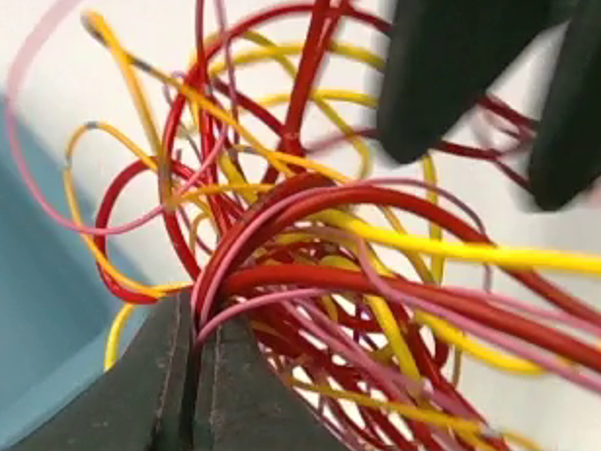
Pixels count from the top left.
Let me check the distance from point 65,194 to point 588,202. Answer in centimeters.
Just about 27.8 centimetres.

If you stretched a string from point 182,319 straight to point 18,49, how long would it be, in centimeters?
~51.2 centimetres

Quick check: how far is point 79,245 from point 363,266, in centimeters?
Somewhere around 23.6 centimetres.

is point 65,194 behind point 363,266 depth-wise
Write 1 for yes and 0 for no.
1

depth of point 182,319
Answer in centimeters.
Maybe 12.7 centimetres.

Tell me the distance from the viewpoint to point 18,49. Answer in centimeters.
Approximately 57.4 centimetres.

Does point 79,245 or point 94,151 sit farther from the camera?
Point 94,151 is further away.

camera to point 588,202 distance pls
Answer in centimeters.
Close to 42.9 centimetres.

